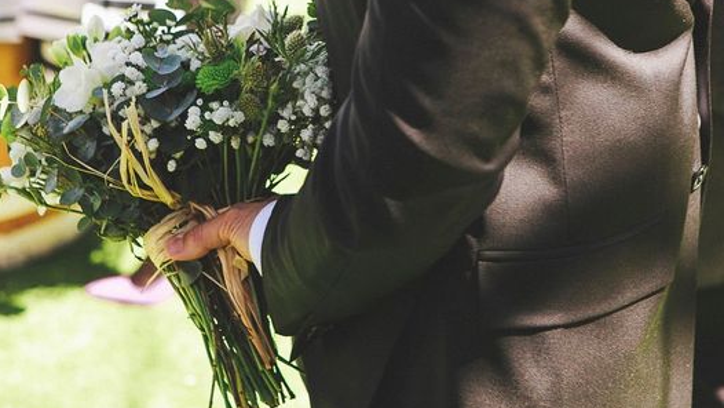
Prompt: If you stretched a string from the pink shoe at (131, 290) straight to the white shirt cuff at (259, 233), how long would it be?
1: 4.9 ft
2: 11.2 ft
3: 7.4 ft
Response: 1

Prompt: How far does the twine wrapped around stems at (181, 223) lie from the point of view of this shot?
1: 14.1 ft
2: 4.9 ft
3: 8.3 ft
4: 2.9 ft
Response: 2

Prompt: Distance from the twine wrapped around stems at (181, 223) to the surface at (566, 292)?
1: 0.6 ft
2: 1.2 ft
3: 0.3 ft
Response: 2

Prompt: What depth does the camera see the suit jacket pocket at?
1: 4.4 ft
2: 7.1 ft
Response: 1

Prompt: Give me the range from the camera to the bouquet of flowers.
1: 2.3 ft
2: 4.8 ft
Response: 2

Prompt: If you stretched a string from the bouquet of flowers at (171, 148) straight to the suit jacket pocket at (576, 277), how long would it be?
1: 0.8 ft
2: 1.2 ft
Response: 2

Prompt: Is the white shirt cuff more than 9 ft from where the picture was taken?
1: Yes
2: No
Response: 2

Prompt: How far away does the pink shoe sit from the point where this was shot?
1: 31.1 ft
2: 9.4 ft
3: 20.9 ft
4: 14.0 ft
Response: 2

